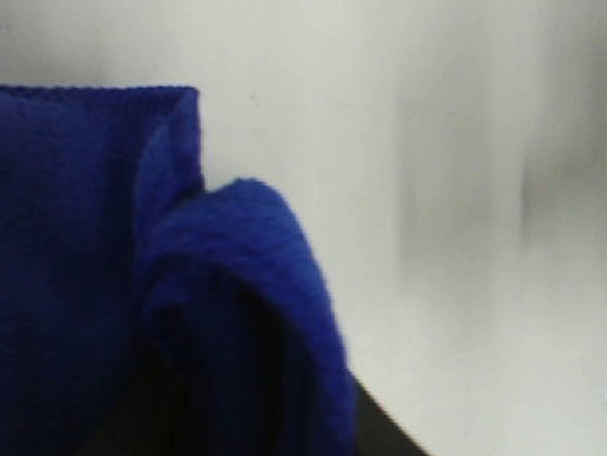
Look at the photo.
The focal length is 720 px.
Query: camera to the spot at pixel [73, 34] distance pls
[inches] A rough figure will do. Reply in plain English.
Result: The depth of the spot at pixel [73, 34] is 7 inches.
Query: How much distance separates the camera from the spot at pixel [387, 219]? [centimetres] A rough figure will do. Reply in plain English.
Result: Relative to the camera, the spot at pixel [387, 219] sits at a depth of 26 centimetres.
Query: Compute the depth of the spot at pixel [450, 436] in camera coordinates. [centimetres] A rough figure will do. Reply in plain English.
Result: Along the camera's viewing axis, the spot at pixel [450, 436] is 29 centimetres out.
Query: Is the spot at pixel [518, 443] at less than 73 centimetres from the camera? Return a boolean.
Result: true
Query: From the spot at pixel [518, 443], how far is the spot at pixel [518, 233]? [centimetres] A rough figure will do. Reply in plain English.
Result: The actual distance between the spot at pixel [518, 443] and the spot at pixel [518, 233] is close to 9 centimetres.
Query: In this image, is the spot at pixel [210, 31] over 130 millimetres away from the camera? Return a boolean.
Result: true
